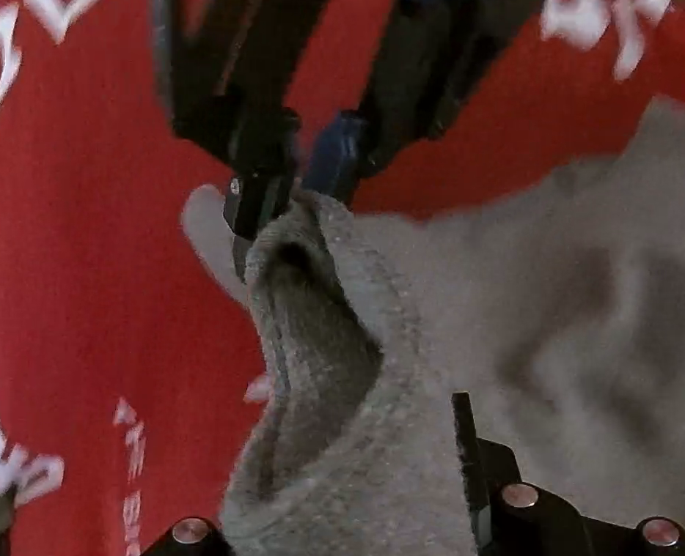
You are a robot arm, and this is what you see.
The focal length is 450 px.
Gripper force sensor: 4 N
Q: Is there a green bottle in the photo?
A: No, there is no green bottle in the photo.
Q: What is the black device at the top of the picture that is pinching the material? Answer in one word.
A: Gripper
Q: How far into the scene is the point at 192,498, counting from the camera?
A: ~0.316 meters
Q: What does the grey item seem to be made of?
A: Soft, fuzzy fabric
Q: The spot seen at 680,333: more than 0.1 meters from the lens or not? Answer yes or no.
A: yes
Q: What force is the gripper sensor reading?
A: The gripper force sensor reads 4 N.
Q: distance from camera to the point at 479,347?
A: ~0.240 meters
